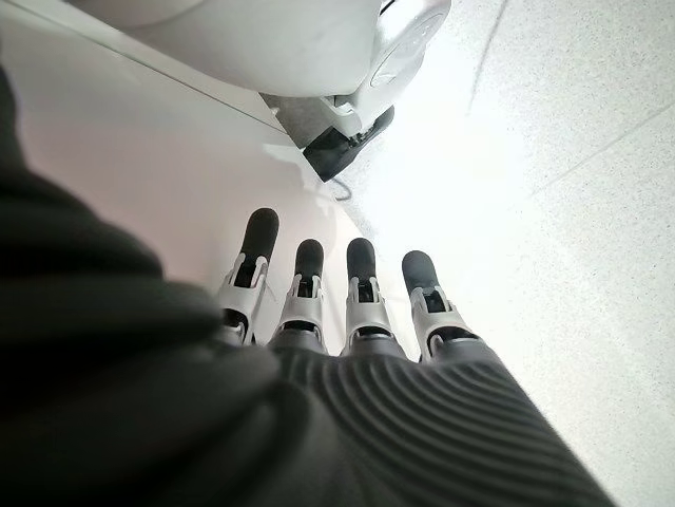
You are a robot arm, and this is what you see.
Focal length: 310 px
Need depth of the point at column 637, row 443 from the camera. Answer in millimetres. No need to be exact. Digits only. Answer: 509
Where along the depth axis is the point at column 535, row 375, counting from the camera, in millimetres? No need to be exact. Digits only. Answer: 523
please estimate depth for the point at column 55, row 86
Answer in millimetres. No need to be exact. Digits only. Answer: 122
Calculate the distance from the point at column 92, row 53 to the point at column 535, row 375. Answer in millimetres. No need to be exact. Digits only. Answer: 678
